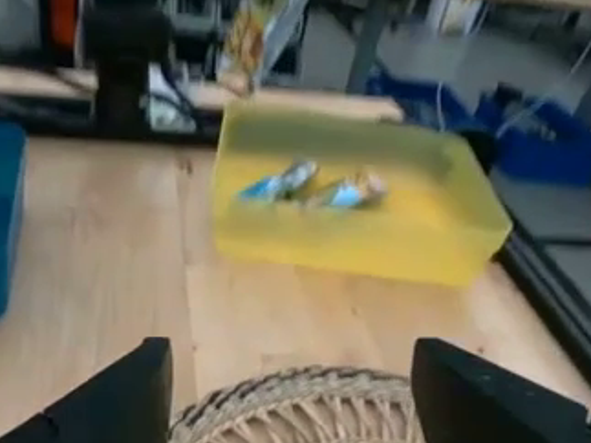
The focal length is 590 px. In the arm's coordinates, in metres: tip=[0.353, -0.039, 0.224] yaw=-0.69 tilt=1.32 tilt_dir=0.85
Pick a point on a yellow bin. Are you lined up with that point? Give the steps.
Yellow bin: at (427, 237)
Where the gripper would land if lowered straight down: below the image
Gap right in the image ≈ 0.166 m
Gap up in the image ≈ 0.326 m
Image right, in the arm's axes = (cos(yaw), sin(yaw)) = (cos(-0.69), sin(-0.69)) = (0.771, -0.637)
Image up, in the arm's axes = (-sin(yaw), cos(yaw)) = (0.637, 0.771)
Move = gap right × image right + gap up × image up = 0.166 × (0.771, -0.637) + 0.326 × (0.637, 0.771) = (0.336, 0.146) m
Goal = tip + move = (0.353, -0.039) + (0.336, 0.146) = (0.689, 0.107) m
Length of the move = √(0.336² + 0.146²) = 0.366 m
Lined up (within 0.02 m)? 0.366 ≥ 0.02, so no
